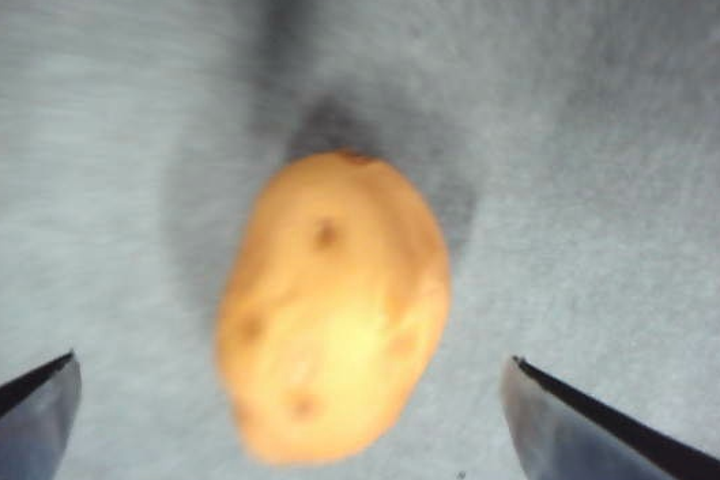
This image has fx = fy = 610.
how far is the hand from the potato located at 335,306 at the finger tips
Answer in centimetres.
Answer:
3.1 cm.
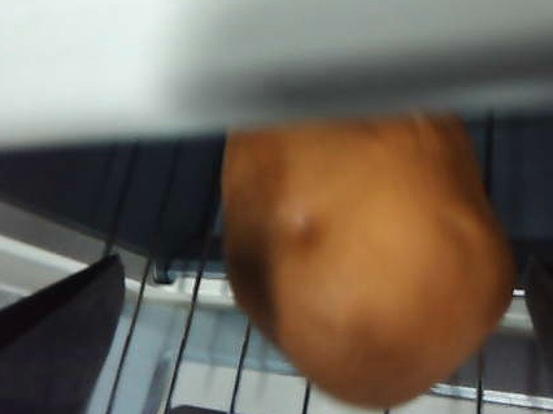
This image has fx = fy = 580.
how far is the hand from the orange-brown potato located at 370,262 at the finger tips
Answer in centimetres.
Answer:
2.9 cm.
